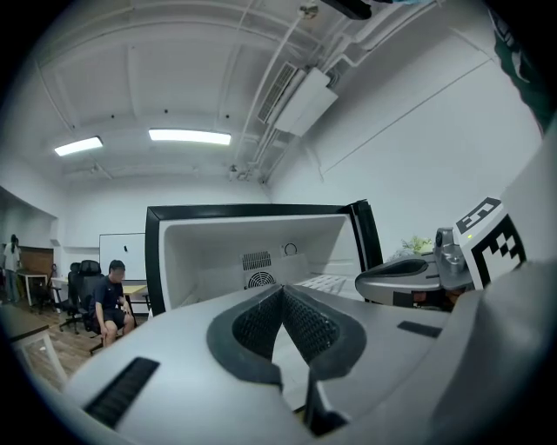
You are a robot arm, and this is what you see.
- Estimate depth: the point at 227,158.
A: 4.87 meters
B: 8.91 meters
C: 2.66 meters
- C
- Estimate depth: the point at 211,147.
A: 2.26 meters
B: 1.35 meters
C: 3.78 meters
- A
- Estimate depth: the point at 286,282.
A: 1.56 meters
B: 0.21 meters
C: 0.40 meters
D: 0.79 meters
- C
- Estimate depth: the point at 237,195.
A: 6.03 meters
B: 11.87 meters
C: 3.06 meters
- C
